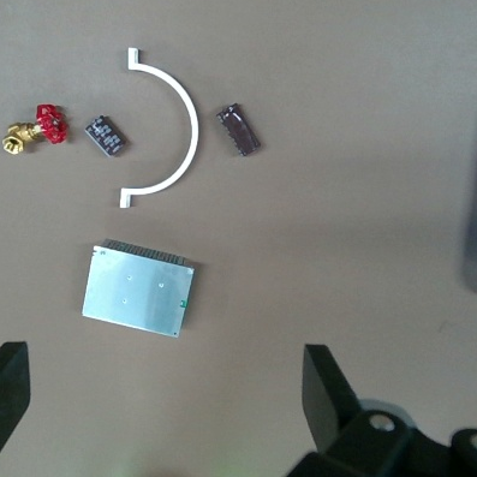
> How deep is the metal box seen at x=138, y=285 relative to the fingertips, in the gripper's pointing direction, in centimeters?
approx. 42.5 centimeters
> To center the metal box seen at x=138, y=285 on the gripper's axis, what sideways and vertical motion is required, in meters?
left 0.062 meters and down 0.092 meters
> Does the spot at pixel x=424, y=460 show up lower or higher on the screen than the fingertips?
lower
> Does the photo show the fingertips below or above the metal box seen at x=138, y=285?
below
